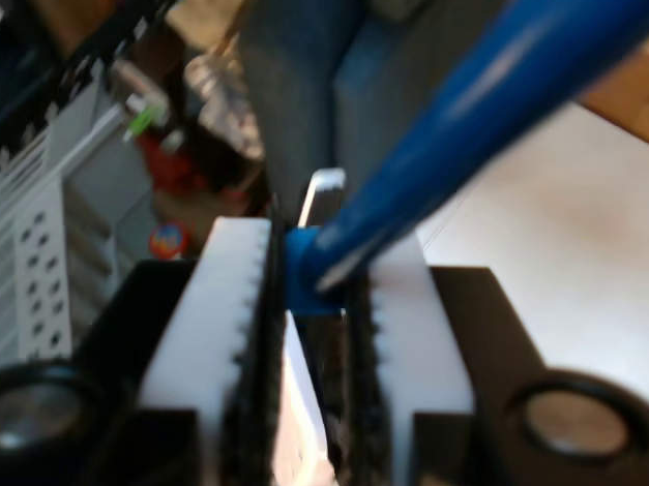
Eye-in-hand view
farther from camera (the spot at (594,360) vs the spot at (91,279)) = spot at (91,279)
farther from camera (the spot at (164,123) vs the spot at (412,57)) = spot at (164,123)
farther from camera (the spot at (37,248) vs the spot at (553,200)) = spot at (37,248)
